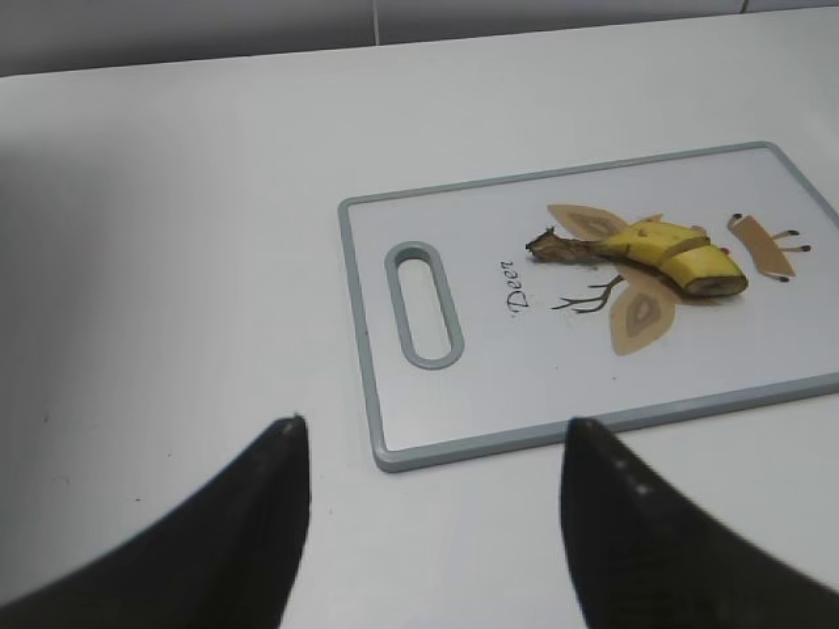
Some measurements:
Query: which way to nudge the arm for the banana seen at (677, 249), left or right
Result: My answer: right.
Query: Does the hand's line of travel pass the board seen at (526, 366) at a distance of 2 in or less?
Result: No.
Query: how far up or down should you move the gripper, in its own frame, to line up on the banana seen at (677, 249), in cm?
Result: It's 4.9 cm down in the gripper's frame.
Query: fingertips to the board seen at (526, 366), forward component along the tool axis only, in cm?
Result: About 25.8 cm, forward only.
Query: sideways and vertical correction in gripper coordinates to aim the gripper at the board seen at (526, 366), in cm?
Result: The gripper should go 6.0 cm right and 10.9 cm down.
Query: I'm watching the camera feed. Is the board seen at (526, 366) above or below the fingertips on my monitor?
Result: The board seen at (526, 366) appears above the fingertips in the photo.
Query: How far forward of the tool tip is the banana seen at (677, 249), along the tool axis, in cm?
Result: That'd be 30.9 cm.
